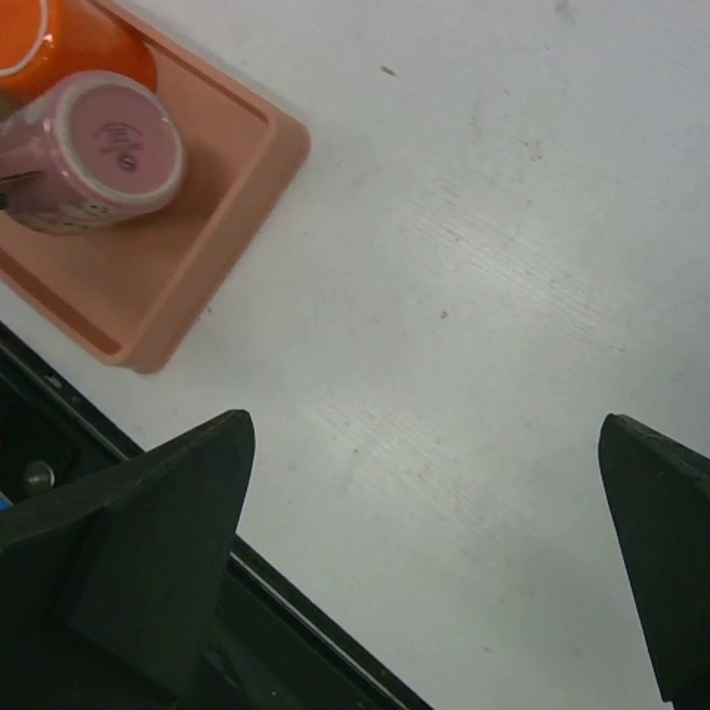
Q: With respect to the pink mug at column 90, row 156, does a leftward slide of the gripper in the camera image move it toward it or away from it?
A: Toward it
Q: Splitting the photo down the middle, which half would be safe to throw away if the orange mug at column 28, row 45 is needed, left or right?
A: Right
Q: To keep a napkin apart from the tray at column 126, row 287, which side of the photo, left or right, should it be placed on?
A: Right
